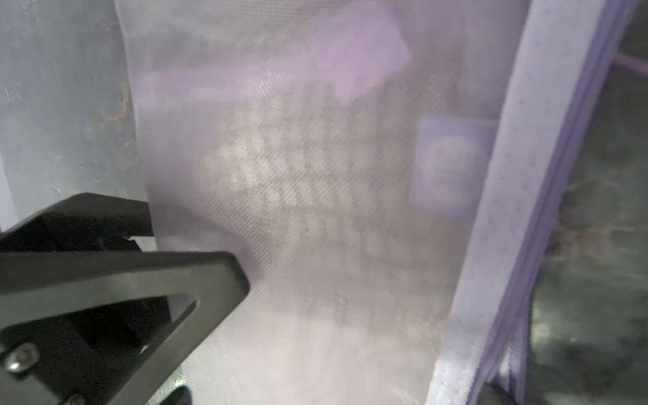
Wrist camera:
**Depth of the pouch at pixel 320,185 from the viewer, in inches? Round it. Format: JSON**
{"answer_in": 4}

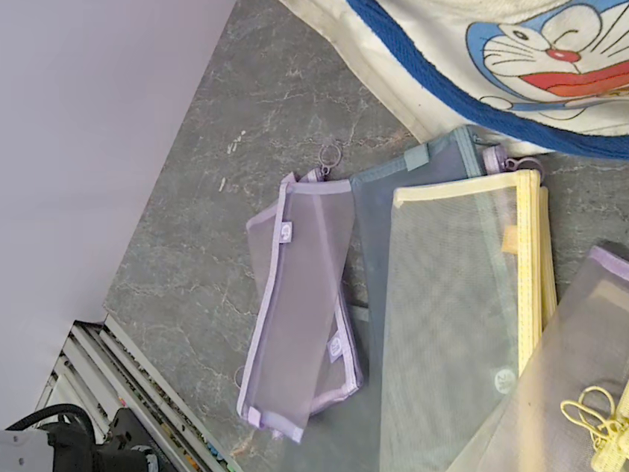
**Depth of the surface at 279,347 from the viewer, in inches? Round it. Format: JSON**
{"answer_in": 20}

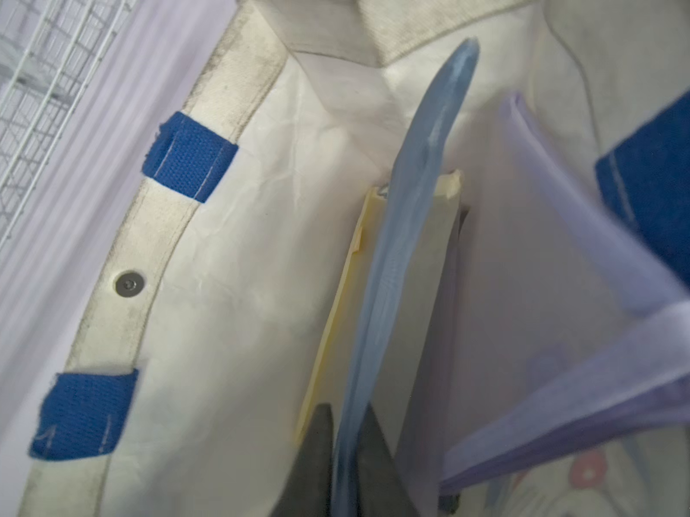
**Depth of the surface at 406,85 from the viewer, in inches? Round it. Format: JSON**
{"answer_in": 5}

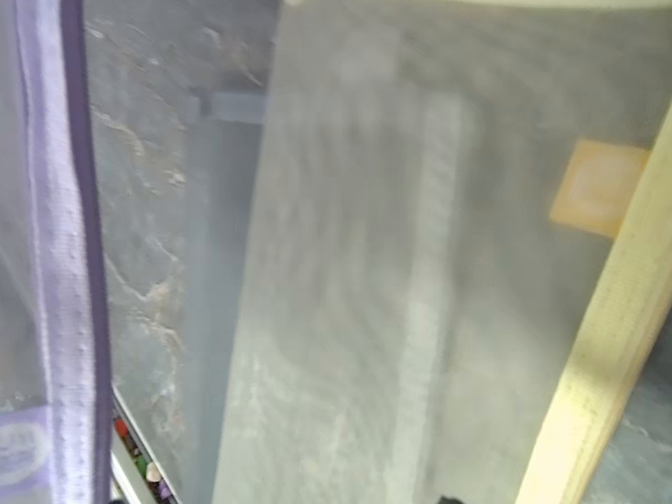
**Depth of the surface at 122,300 from the viewer, in inches? Round it. Format: JSON**
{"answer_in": 10}

